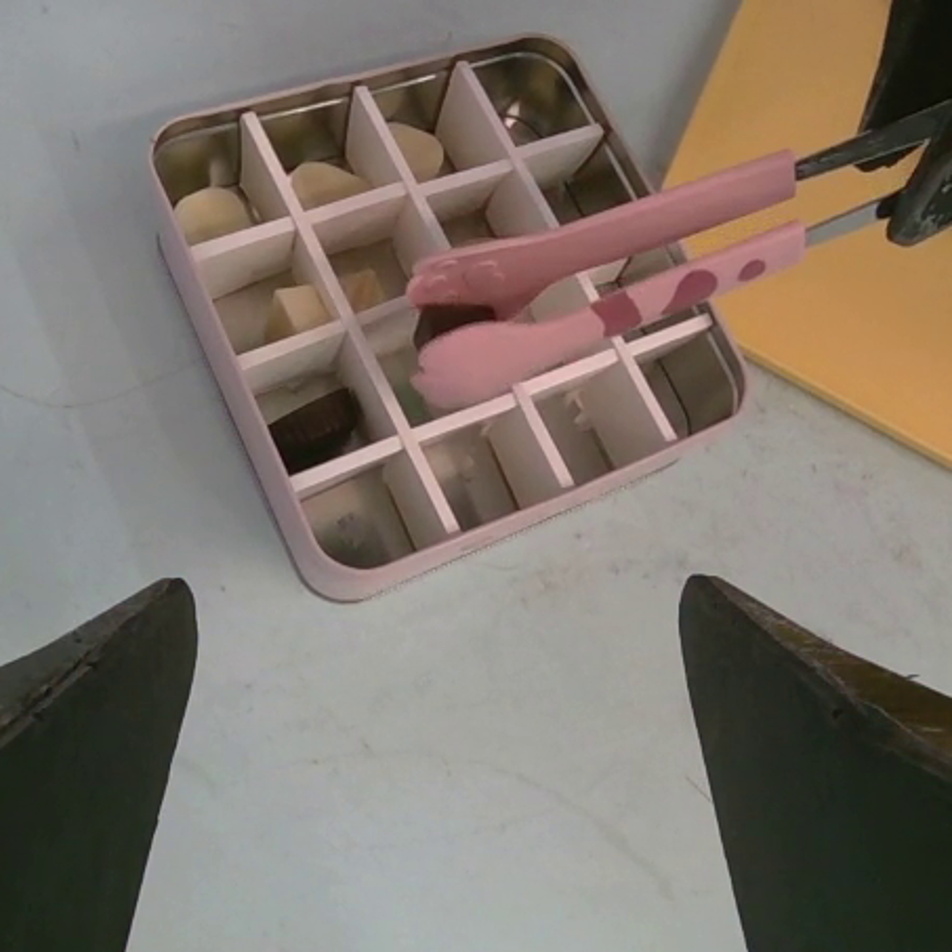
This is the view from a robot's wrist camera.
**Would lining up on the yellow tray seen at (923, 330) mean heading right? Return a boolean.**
true

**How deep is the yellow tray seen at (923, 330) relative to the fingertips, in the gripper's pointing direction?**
259 mm

